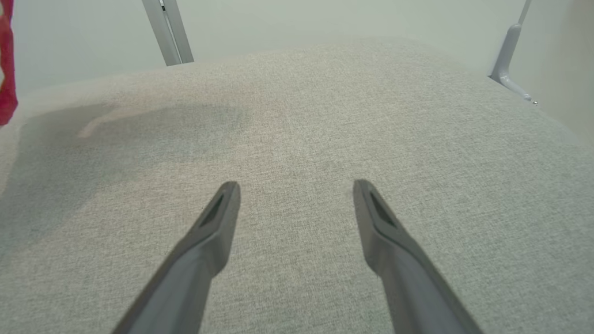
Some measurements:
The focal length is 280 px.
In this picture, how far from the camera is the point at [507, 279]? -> 16.6 centimeters.
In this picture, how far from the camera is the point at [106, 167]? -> 22.9 centimeters.
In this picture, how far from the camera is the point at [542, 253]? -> 17.6 centimeters.
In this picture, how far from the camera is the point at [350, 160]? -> 23.1 centimeters.
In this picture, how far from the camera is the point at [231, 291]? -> 16.1 centimeters.
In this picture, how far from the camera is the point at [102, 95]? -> 32.9 centimeters.
